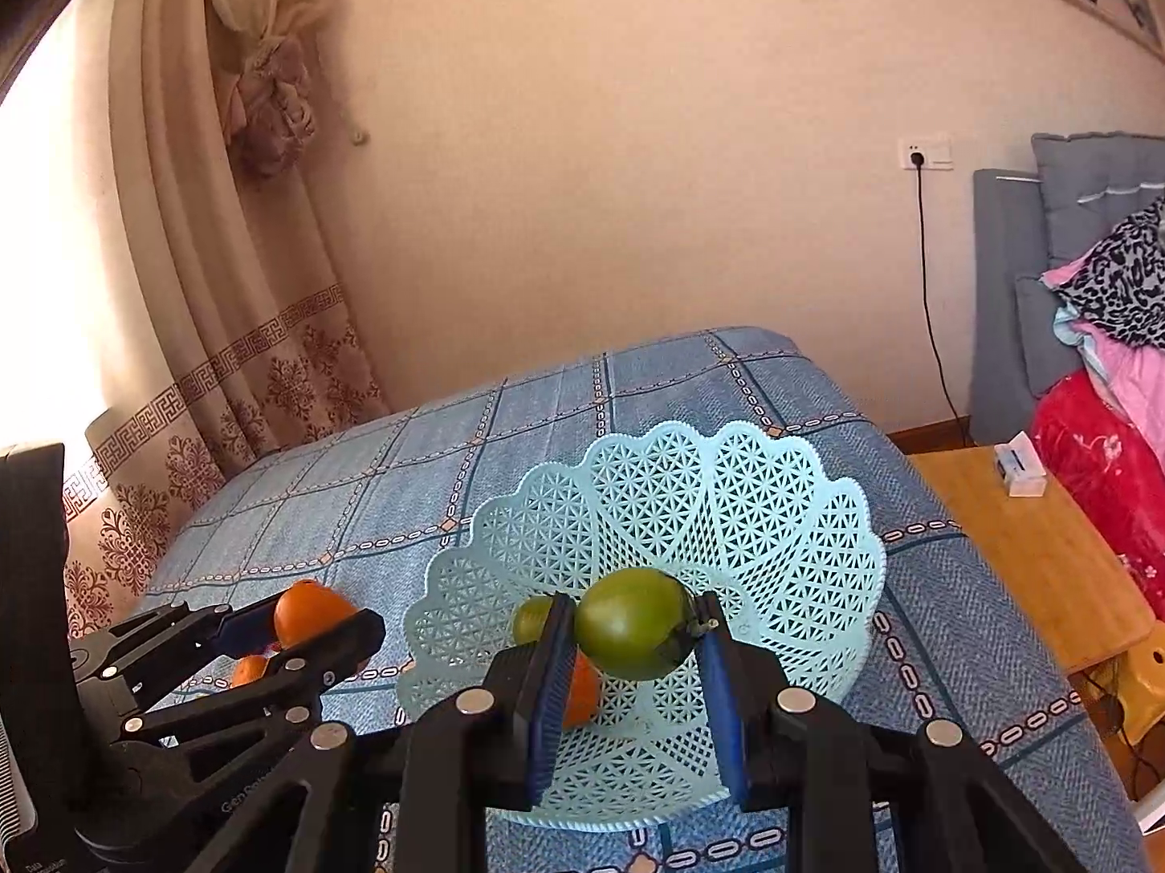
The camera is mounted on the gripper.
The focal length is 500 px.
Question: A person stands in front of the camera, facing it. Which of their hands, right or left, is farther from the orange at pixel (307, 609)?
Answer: left

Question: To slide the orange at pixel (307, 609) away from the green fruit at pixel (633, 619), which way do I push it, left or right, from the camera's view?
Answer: left

